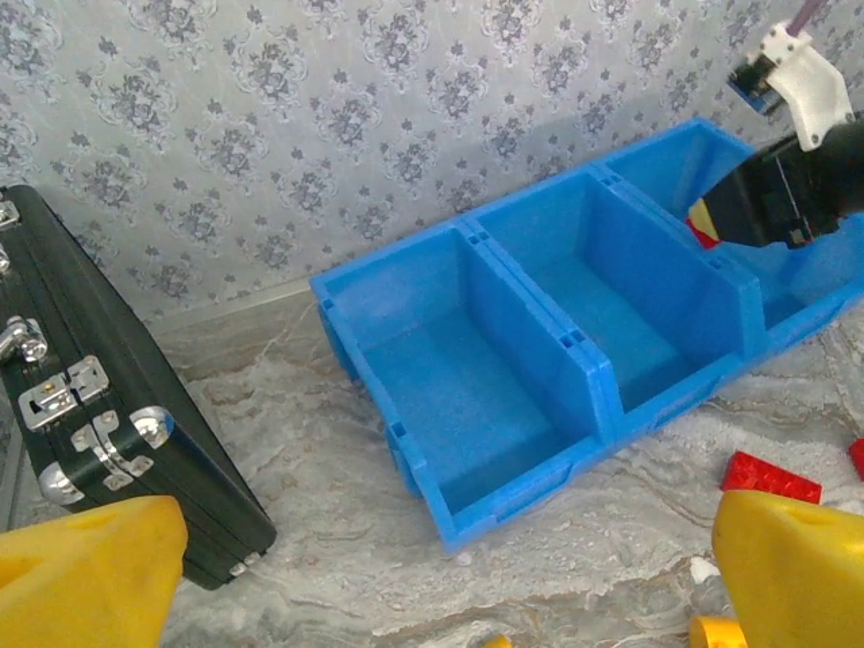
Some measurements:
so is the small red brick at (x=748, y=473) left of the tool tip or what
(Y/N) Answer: N
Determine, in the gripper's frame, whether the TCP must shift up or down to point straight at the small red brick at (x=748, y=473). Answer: down
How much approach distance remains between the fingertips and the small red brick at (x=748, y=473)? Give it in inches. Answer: 10.3 inches
